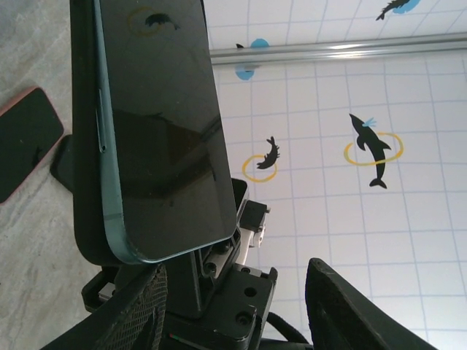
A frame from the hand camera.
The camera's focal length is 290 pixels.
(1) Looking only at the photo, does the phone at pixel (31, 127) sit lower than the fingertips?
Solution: No.
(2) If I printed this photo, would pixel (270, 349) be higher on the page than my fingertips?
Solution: No.
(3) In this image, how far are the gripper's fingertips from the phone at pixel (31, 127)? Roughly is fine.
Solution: Approximately 0.36 meters.
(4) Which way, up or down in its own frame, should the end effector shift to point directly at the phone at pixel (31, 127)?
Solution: Down.
